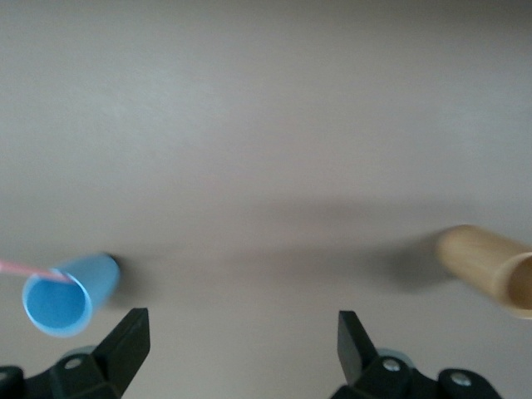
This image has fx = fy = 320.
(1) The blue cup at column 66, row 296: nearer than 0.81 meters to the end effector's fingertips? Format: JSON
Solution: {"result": true}
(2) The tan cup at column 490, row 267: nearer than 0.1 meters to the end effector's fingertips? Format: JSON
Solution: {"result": false}
